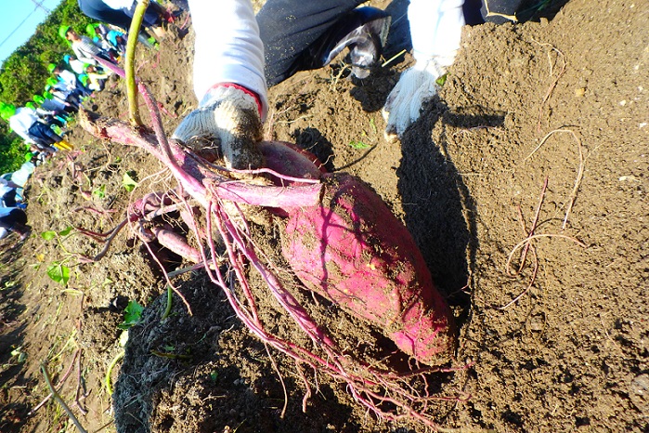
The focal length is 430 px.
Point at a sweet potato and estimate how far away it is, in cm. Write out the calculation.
Position in the image: (368, 267)
Endpoints: (314, 207), (446, 350)
Size in the image = √((446 - 314)² + (350 - 207)²) = 195 px
Real size ≈ 20.2 cm
Distance from the camera = focal length × real size / size in the image = 430 × 20.2 / 195 = 44.5 cm
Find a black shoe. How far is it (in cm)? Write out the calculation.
Position in the image: (352, 37)
Endpoints: (303, 65), (391, 19)
Size in the image = √((391 - 303)² + (65 - 19)²) = 99 px
Real size ≈ 19.9 cm
Distance from the camera = focal length × real size / size in the image = 430 × 19.9 / 99 = 86.4 cm
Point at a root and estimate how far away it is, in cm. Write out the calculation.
Position in the image: (551, 74)
Endpoints: (539, 131), (555, 47)
Size in the image = √((555 - 539)² + (131 - 47)²) = 86 px
Real size ≈ 9.7 cm
Distance from the camera = focal length × real size / size in the image = 430 × 9.7 / 86 = 48.5 cm
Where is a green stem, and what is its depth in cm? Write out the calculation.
Position in the image: (110, 371)
Endpoints: (109, 394), (120, 350)
Size in the image = √((120 - 109)² + (394 - 350)²) = 45 px
Real size ≈ 7.1 cm
Distance from the camera = focal length × real size / size in the image = 430 × 7.1 / 45 = 67.8 cm
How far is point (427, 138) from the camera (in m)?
0.563
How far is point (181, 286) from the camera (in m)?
0.656
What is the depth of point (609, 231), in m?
0.394
